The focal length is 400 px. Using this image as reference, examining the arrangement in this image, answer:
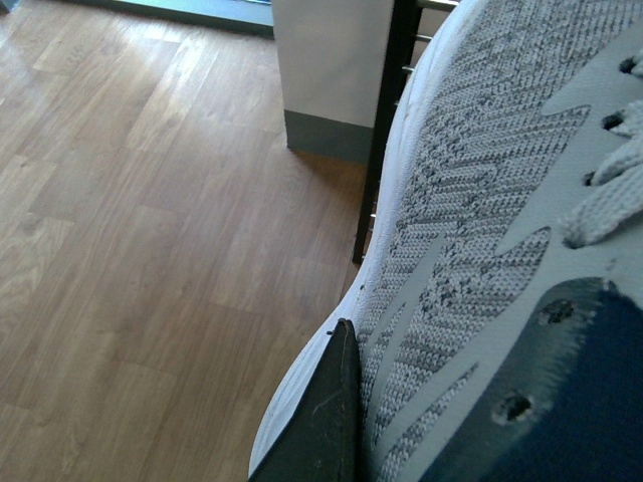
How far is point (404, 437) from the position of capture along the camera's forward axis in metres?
0.062

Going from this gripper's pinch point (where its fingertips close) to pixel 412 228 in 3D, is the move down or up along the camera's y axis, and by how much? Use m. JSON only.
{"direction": "up", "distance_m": 0.026}

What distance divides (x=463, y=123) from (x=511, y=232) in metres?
0.038

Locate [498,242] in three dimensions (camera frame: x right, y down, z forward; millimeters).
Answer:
(32, -1, 72)

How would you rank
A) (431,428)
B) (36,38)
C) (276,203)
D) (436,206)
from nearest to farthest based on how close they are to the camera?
(431,428), (436,206), (276,203), (36,38)

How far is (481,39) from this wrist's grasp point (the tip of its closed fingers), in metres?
0.083

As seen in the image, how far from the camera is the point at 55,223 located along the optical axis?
727 mm

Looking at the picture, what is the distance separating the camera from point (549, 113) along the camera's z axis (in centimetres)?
7.9

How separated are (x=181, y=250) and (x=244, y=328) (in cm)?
18.5

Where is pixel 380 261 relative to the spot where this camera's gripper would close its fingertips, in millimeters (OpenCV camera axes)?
(7, -17, 5)

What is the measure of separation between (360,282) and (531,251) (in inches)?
2.57

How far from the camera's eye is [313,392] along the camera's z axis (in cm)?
7.3

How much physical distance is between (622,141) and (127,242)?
753 millimetres

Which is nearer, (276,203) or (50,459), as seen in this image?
(50,459)

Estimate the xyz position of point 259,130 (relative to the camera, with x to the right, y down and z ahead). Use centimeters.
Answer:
(-12.6, -23.9, 82.2)

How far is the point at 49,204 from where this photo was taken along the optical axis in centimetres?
74.5

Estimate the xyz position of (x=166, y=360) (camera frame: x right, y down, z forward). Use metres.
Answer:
(-0.238, 0.176, 0.614)

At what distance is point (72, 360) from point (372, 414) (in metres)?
0.686

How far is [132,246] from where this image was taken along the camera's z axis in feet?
2.310

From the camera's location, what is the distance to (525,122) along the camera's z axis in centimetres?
8.2

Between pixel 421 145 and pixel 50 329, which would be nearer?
pixel 421 145

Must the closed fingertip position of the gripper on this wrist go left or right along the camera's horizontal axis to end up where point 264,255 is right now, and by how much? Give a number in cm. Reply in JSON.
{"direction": "left", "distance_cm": 10.6}

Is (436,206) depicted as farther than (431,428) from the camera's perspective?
Yes

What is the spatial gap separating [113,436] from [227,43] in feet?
2.752

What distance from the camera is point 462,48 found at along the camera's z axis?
0.362 feet

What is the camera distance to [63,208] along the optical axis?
2.433 feet

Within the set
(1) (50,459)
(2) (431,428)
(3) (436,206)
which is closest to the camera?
(2) (431,428)
